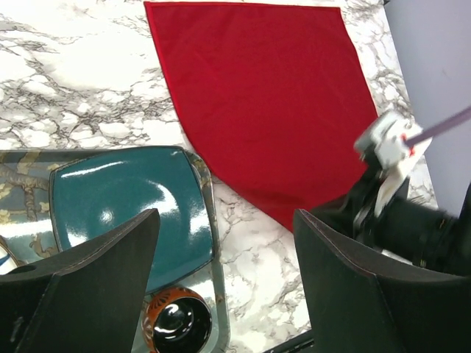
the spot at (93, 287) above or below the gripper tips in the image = below
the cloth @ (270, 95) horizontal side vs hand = right
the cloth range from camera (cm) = 53.7
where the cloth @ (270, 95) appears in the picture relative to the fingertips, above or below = above
